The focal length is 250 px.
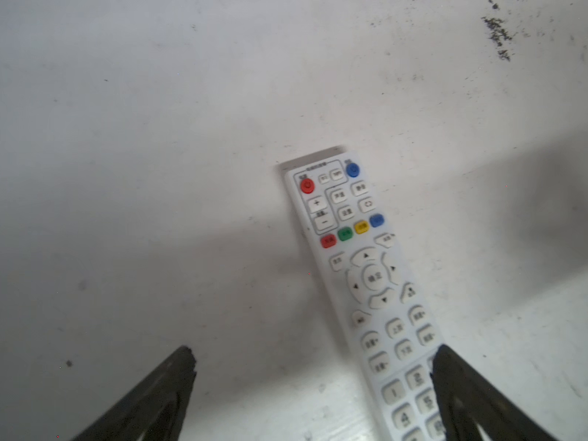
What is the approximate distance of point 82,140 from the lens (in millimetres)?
156

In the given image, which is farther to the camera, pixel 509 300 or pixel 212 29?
pixel 212 29

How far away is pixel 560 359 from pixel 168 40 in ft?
1.089

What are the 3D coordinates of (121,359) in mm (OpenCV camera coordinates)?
(-86, 65, 132)

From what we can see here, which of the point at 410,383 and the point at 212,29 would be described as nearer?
the point at 410,383

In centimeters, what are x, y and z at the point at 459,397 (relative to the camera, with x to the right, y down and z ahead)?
(5.2, 5.2, 7.6)

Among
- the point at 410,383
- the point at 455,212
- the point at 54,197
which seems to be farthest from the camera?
the point at 455,212

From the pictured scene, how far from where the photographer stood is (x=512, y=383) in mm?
145

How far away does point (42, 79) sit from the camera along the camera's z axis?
16.2cm

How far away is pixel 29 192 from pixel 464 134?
0.933ft

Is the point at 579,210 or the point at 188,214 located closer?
the point at 188,214

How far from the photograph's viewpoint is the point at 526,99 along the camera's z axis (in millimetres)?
200

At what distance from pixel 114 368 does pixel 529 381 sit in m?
0.238

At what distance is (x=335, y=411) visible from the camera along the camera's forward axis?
13.5 centimetres

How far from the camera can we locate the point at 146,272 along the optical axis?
0.466 feet

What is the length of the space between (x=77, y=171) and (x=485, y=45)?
12.85 inches

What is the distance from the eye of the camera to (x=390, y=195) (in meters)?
0.167

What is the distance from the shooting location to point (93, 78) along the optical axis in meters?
0.166

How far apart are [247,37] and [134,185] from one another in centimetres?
12.7

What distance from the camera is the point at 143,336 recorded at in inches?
5.32

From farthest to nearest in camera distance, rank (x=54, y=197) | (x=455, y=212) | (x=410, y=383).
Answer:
(x=455, y=212)
(x=54, y=197)
(x=410, y=383)

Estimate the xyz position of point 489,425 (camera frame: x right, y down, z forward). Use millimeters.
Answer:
(52, 51, 63)

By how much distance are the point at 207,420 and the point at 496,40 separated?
1.143ft
